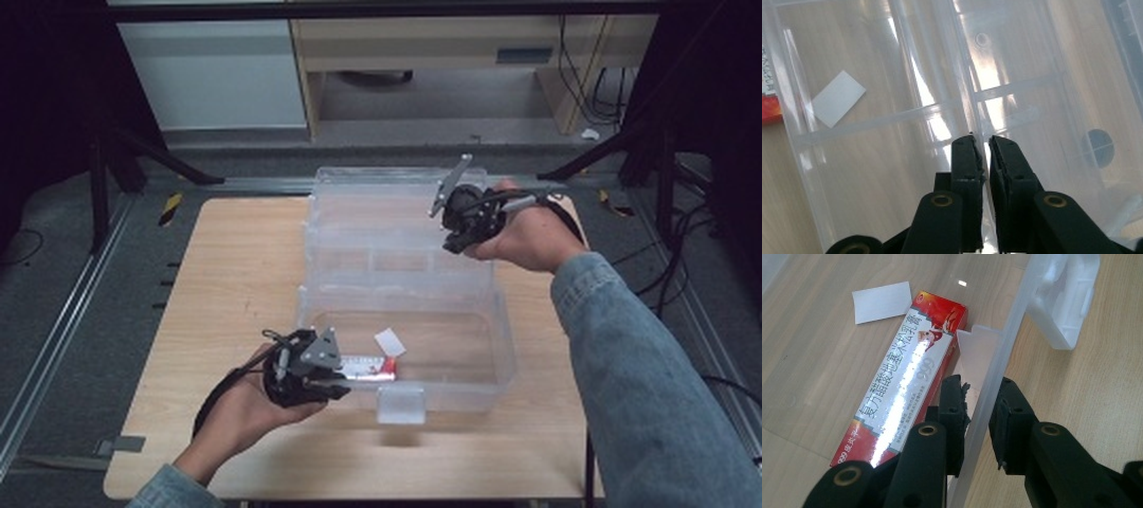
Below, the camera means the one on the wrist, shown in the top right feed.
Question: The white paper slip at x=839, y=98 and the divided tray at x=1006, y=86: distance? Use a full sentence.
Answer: A string stretched from the white paper slip at x=839, y=98 to the divided tray at x=1006, y=86 would measure 180 millimeters.

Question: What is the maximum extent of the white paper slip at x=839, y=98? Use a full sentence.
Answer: A ruler laid along the white paper slip at x=839, y=98 would read about 52 millimeters.

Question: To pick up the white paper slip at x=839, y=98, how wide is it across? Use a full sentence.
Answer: To fit around the white paper slip at x=839, y=98, the fingers should spread 31 millimeters.

